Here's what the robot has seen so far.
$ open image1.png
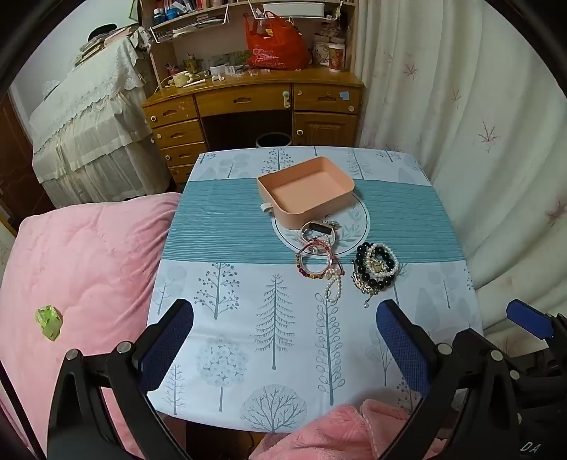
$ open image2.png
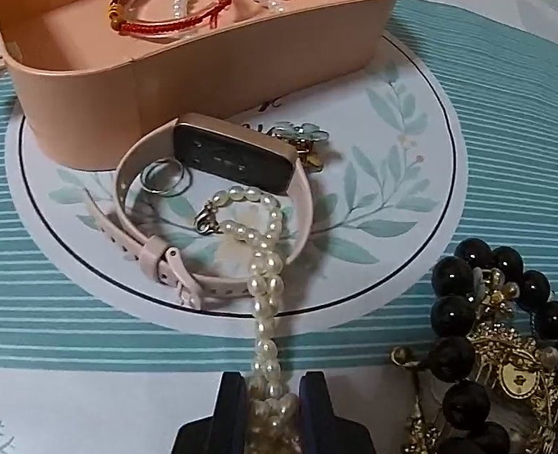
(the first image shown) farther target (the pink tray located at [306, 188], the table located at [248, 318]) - The pink tray
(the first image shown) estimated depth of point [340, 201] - 42.7 centimeters
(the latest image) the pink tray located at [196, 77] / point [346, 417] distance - 12.3 centimeters
